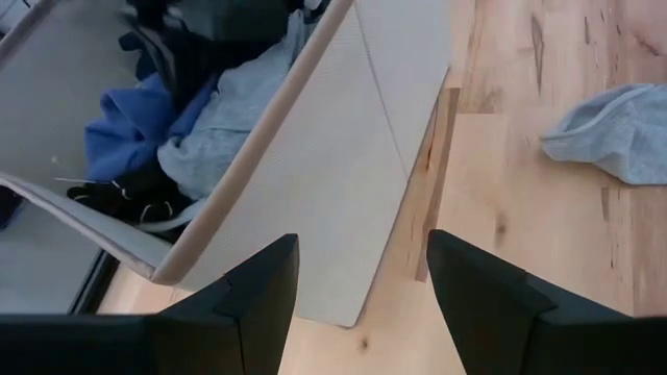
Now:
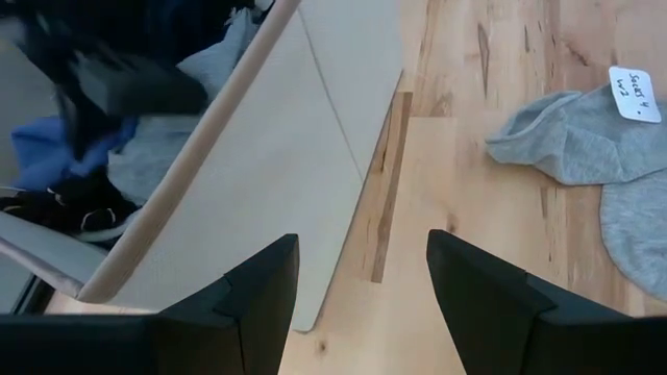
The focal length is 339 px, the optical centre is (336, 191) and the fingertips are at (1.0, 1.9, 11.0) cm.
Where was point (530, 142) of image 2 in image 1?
[591, 139]
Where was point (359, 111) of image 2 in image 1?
[406, 108]
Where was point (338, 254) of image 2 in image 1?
[381, 251]
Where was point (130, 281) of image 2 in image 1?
[196, 267]
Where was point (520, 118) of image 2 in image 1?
[579, 113]
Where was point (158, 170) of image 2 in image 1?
[217, 165]
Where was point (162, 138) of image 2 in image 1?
[220, 134]
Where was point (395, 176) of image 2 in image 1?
[441, 174]
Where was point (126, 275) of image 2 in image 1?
[192, 261]
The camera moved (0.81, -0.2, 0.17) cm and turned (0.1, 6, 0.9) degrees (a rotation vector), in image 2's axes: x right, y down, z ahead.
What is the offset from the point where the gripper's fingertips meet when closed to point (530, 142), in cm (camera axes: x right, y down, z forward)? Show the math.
Same point in image 1: (591, 139)
Lens distortion: small
Corrected for the turn = (591, 139) rotated by (-0.1, -6, -0.9) degrees = (538, 140)
Disparity in x = 538 − 530 = 8 px, too small to triangulate
Depth by eye ≈ 26.4 cm
Right of the camera ≈ 15.3 cm
Down from the camera ≈ -3.8 cm
Offset = (right, down, depth) − fingertips = (15.3, -3.8, 26.4) − (1.0, 1.9, 11.0) = (14.3, -5.7, 15.4) cm
Between the fingers? no
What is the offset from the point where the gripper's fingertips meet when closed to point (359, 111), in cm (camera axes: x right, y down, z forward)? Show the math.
Same point in image 1: (406, 108)
Lens distortion: small
Corrected for the turn = (406, 108) rotated by (-0.1, -6, -0.9) degrees = (368, 109)
Disparity in x = 368 − 359 = 9 px, too small to triangulate
Depth by eye ≈ 26.3 cm
Right of the camera = (x − centre x) × depth ÷ focal length = (359 − 336) × 26.3 ÷ 339 = 1.8 cm
Down from the camera = (y − centre y) × depth ÷ focal length = (111 − 191) × 26.3 ÷ 339 = -6.2 cm
Offset = (right, down, depth) − fingertips = (1.8, -6.2, 26.3) − (1.0, 1.9, 11.0) = (0.8, -8.1, 15.3) cm
Between the fingers? no
